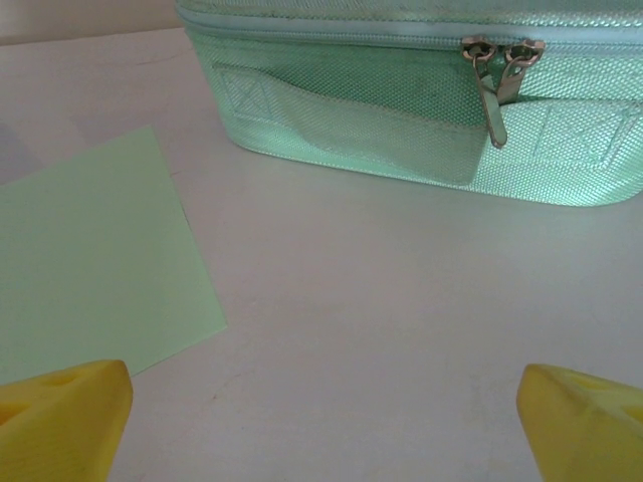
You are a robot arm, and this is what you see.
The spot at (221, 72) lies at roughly 22 cm from the camera.
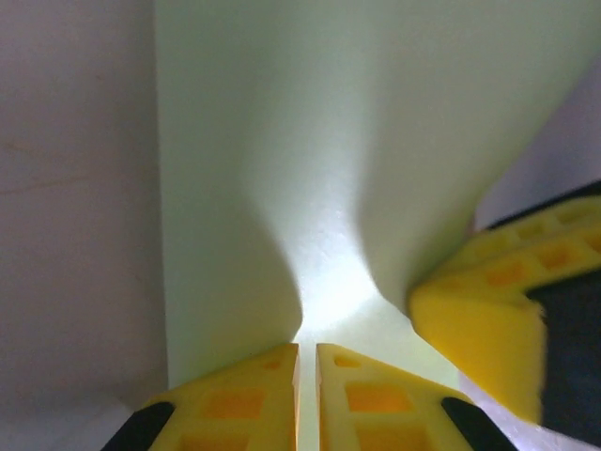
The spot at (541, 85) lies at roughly 13 cm from the camera.
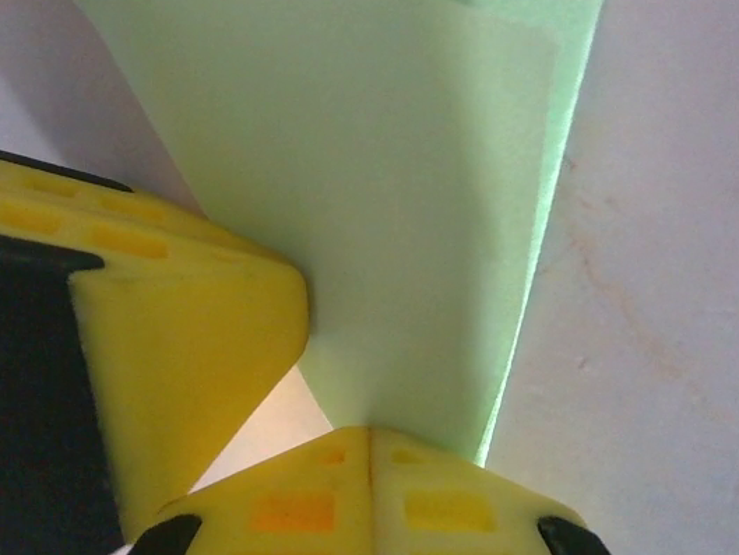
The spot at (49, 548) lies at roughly 6 cm from the camera.
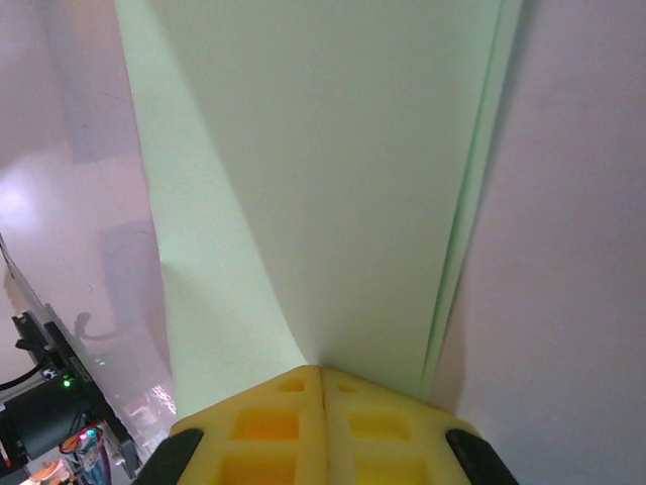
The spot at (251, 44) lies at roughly 7 cm from the camera.
